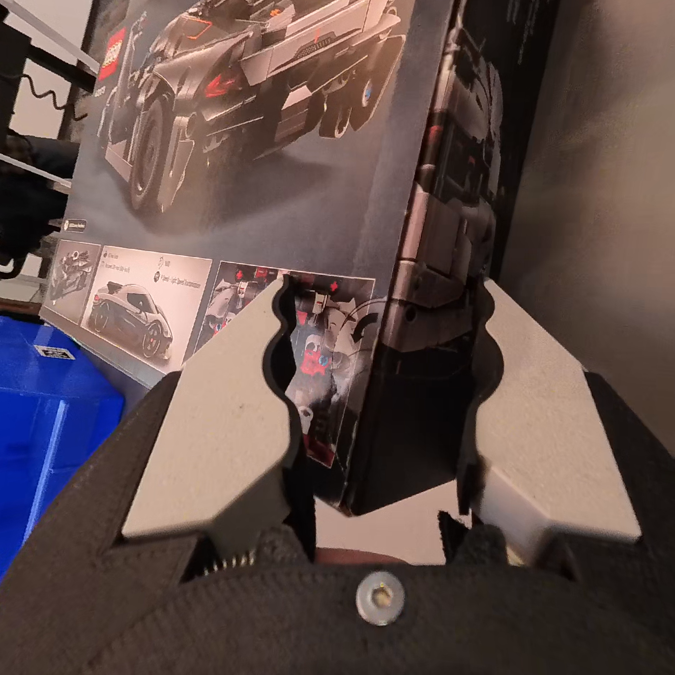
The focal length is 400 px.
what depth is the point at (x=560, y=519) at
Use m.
0.059 m
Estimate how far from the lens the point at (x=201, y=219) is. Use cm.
20.7 cm
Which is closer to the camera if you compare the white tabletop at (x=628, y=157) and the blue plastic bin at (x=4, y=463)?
The white tabletop
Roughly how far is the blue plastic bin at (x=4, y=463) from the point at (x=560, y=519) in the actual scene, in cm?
71.3 cm
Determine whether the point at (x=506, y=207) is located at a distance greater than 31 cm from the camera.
No
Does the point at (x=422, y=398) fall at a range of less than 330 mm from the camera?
Yes
